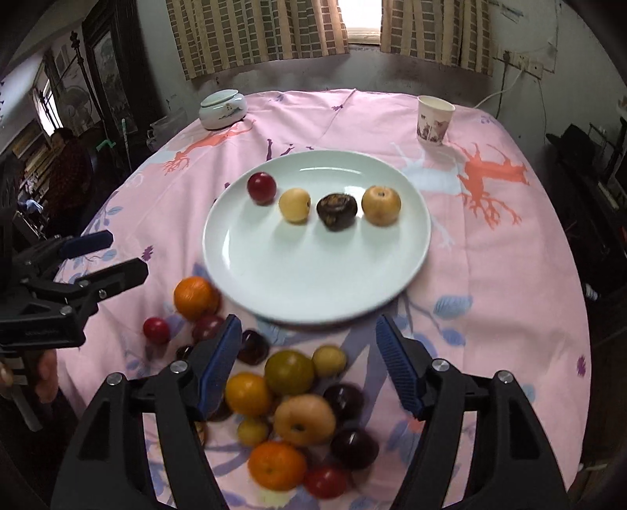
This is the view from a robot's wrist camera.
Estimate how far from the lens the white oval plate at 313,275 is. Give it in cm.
24.1 cm or so.
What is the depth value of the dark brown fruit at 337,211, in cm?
It's 25.8 cm away.
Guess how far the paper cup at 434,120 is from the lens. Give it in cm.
Roughly 32.8 cm.
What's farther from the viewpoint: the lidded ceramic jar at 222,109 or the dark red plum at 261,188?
The lidded ceramic jar lies farther out.
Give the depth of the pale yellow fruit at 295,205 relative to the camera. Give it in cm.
About 26.7 cm from the camera.
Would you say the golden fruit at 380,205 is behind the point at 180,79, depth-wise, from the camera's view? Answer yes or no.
No
